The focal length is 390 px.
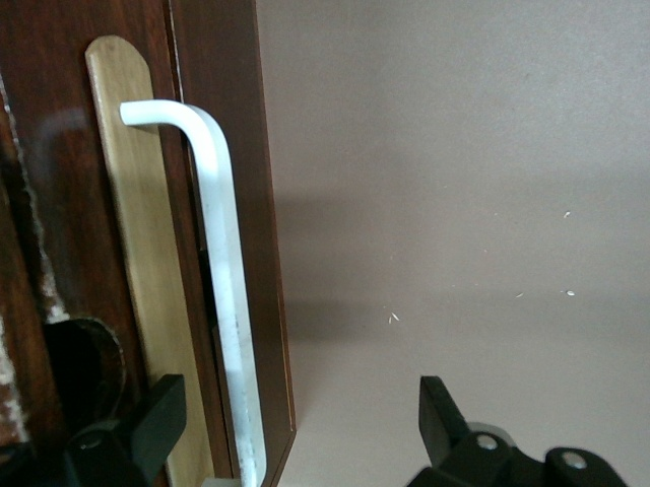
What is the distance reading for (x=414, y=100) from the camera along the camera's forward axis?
0.256 metres

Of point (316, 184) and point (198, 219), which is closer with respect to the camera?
point (198, 219)

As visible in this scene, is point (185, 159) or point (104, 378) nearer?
point (104, 378)

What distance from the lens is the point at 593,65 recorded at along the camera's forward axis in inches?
9.15

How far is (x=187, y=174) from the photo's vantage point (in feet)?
0.572

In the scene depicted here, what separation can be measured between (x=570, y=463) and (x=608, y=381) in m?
0.233

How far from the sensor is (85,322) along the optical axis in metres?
0.126

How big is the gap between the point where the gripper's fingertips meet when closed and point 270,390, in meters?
0.123

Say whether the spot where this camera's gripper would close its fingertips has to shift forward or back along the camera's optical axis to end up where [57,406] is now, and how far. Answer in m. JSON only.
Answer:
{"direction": "back", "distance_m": 0.056}

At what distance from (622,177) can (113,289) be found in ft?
0.936

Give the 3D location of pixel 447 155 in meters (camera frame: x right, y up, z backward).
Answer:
(0.079, 0.061, -0.260)

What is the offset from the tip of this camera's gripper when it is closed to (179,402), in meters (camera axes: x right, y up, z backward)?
(-0.044, 0.006, 0.021)

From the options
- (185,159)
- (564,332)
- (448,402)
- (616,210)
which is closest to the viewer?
(448,402)

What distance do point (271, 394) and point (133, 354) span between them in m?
0.156

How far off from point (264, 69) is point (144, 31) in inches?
5.07

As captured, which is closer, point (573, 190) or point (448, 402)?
point (448, 402)

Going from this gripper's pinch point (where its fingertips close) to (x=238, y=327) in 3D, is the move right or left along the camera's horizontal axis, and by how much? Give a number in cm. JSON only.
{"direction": "left", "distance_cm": 2.3}

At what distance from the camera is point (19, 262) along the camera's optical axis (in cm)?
9.9

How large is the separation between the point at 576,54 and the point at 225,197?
0.229m

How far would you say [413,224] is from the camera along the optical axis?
27.6 cm

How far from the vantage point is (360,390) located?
1.037 feet

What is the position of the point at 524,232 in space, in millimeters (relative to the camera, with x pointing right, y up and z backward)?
(132, 10, -263)

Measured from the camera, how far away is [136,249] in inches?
5.46

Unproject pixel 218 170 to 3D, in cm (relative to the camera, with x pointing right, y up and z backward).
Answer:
(-3.7, 2.6, -13.2)

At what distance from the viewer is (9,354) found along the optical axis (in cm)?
9.4

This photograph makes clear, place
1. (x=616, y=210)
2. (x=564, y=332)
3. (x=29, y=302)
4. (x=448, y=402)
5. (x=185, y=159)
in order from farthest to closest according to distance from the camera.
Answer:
(x=564, y=332) → (x=616, y=210) → (x=185, y=159) → (x=448, y=402) → (x=29, y=302)
